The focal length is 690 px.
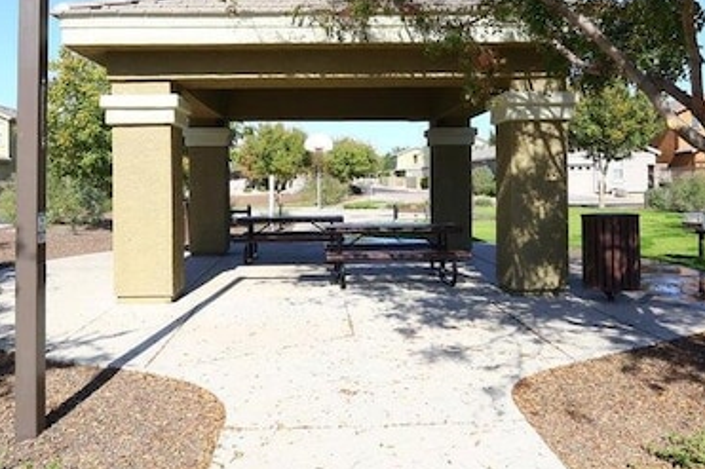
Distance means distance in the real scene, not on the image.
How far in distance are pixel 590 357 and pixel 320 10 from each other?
486 cm

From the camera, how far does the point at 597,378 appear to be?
19.6ft

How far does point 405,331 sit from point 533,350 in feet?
4.84

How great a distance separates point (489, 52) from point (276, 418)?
16.6ft

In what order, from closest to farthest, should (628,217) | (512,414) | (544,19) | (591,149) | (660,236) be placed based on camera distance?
(512,414) < (544,19) < (628,217) < (660,236) < (591,149)

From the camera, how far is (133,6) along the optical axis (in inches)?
351

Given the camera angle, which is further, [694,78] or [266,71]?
[266,71]

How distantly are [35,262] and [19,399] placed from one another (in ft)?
3.03

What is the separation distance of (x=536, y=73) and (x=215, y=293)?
561cm

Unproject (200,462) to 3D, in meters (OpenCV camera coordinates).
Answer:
(-0.96, 1.43, 4.45)

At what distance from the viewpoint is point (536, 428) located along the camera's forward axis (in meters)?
4.96

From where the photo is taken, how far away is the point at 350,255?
1013cm

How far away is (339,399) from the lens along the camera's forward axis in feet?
18.2

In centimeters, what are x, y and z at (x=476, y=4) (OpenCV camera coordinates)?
(152, -283, 836)

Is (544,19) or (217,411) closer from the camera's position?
(217,411)

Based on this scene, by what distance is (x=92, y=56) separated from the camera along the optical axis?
9498 mm

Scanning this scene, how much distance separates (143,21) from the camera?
875 centimetres

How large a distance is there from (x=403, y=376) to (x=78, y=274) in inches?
333

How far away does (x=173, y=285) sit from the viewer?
31.3ft

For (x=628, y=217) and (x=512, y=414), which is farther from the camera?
(x=628, y=217)

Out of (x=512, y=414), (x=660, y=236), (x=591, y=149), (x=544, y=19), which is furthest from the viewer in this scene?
(x=591, y=149)

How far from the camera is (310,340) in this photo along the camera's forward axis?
7.40 meters

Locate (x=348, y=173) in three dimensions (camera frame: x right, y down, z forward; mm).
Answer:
(-334, -5084, 57039)
